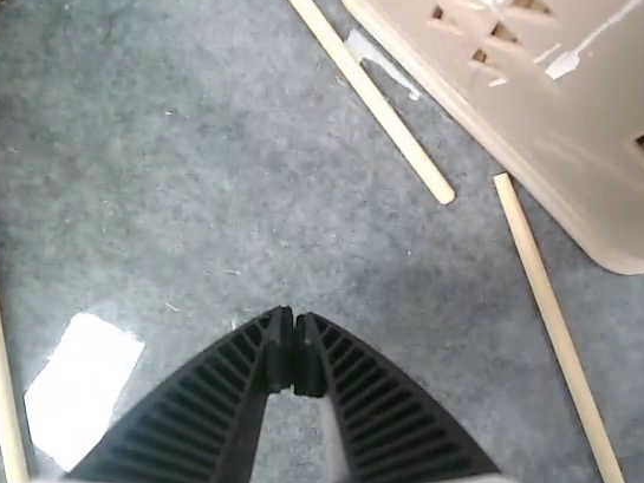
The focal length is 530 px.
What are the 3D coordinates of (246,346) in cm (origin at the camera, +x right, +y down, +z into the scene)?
(-1.6, 2.3, 11.6)

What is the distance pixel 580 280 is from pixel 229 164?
120 mm

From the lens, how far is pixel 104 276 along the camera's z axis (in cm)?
17.1

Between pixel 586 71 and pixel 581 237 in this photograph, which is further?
pixel 581 237

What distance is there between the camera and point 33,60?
0.571 ft

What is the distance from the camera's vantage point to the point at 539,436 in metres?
0.17

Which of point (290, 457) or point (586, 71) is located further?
point (290, 457)

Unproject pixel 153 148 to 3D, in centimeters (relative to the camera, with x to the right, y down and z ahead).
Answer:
(-5.4, -3.0, 17.3)

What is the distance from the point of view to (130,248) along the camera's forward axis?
171 millimetres

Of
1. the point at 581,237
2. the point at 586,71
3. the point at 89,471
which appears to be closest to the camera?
the point at 89,471

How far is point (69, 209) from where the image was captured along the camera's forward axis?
172mm

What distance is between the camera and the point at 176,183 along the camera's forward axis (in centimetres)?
17.2

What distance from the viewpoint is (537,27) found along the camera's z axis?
10.9 centimetres

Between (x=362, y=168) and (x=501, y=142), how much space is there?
0.144ft

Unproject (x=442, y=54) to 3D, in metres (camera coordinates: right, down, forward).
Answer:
(0.035, -0.053, 0.152)

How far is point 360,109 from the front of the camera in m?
0.17

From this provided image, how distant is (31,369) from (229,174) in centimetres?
8.6

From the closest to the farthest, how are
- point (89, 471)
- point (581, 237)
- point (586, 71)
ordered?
1. point (89, 471)
2. point (586, 71)
3. point (581, 237)

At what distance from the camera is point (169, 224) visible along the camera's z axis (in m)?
0.17

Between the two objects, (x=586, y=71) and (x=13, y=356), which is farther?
(x=13, y=356)

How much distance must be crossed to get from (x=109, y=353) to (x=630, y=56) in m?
0.16

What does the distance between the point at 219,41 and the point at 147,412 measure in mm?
125

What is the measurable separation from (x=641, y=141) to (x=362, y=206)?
0.08 meters
